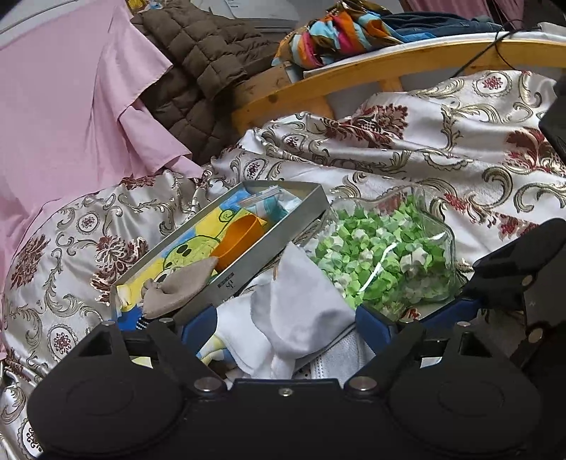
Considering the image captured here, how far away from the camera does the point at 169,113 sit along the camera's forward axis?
70.7cm

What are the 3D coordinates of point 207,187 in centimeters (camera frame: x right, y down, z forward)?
(-22.2, -16.1, 70.6)

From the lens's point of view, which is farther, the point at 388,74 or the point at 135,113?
the point at 135,113

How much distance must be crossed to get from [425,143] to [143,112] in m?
0.75

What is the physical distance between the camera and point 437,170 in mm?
291

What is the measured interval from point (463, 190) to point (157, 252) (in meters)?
0.52

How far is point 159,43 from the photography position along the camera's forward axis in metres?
0.59

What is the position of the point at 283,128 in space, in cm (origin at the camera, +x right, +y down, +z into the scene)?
(-0.7, -25.0, 53.5)

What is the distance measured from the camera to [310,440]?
0.04m

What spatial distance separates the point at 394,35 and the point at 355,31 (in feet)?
0.30

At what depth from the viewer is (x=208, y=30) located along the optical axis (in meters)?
0.57

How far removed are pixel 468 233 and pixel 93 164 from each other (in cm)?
106.6

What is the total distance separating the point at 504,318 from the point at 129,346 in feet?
0.71

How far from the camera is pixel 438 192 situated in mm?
264

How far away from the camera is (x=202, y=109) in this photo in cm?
69.1

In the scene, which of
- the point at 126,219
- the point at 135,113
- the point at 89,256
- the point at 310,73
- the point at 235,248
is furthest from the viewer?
the point at 135,113

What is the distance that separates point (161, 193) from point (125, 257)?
181 mm

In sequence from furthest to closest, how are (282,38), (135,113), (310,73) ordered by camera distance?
(282,38), (135,113), (310,73)

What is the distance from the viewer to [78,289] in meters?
0.38

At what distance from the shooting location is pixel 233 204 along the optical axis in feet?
1.73

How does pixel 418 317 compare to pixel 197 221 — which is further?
pixel 197 221

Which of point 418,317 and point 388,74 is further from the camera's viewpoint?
point 388,74

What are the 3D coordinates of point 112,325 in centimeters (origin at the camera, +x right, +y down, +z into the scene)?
(-6.6, 3.0, 8.1)
